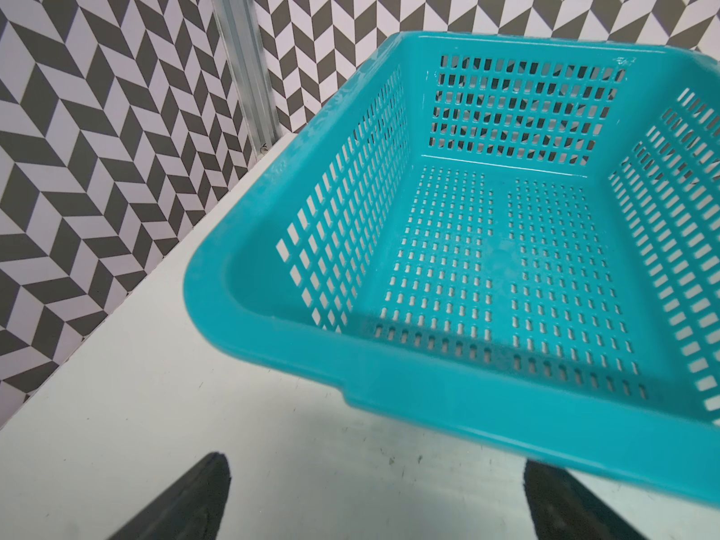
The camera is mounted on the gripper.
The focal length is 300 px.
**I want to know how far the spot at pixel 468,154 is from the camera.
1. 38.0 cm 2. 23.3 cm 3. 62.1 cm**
1. 38.0 cm

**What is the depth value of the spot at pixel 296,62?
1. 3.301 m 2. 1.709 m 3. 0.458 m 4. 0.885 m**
3. 0.458 m

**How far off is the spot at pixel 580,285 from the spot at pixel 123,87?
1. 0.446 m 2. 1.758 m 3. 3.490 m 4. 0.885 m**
1. 0.446 m

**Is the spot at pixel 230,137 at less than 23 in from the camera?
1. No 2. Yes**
2. Yes

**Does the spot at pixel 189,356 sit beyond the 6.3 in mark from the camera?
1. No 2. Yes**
2. Yes

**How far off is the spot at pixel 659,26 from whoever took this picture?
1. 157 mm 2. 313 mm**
2. 313 mm

